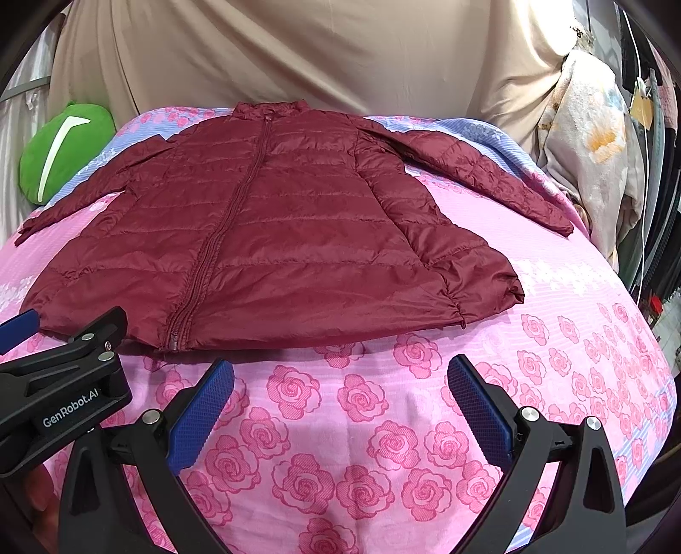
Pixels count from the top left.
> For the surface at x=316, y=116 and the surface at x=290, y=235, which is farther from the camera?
the surface at x=316, y=116
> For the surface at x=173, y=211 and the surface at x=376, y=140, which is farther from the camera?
the surface at x=376, y=140
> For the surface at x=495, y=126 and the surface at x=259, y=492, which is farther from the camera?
the surface at x=495, y=126
